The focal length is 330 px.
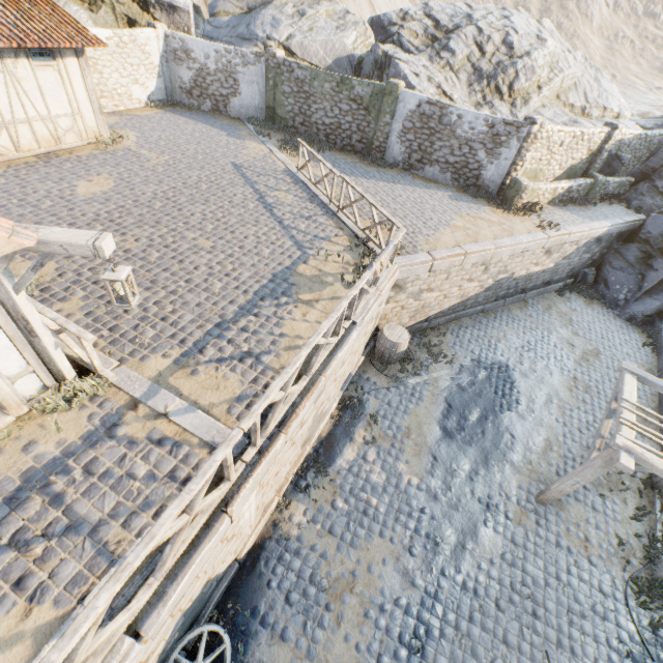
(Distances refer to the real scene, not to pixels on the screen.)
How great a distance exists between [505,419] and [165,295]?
10.4 meters

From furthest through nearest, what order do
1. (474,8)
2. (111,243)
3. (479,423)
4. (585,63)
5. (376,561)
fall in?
(585,63), (474,8), (479,423), (376,561), (111,243)

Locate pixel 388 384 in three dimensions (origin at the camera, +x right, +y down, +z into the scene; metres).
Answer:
(1.88, 1.75, 10.84)

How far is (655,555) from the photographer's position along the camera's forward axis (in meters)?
8.22

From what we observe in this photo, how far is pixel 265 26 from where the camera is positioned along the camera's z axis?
1727cm

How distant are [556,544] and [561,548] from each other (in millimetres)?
127

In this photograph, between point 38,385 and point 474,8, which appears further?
point 474,8

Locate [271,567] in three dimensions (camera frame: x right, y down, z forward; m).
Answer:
(-1.25, 4.94, 6.95)

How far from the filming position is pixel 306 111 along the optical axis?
1664 centimetres

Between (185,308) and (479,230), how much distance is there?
10731 millimetres

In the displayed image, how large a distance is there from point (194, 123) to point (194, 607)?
18.9 metres

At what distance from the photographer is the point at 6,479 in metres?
4.50

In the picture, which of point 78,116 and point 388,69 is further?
point 388,69

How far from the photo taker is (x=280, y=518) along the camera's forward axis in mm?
7613

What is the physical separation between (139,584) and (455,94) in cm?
2184

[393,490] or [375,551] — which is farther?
[393,490]

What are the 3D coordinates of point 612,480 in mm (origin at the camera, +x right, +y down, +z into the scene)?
(8153, 4309, 9609)

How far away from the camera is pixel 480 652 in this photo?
21.3 feet

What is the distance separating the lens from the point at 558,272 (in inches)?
622

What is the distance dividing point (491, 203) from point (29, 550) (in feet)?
55.1

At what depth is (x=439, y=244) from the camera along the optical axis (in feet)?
36.8

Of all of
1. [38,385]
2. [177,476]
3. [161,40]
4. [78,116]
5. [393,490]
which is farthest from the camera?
[161,40]

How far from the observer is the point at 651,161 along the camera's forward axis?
17.6m
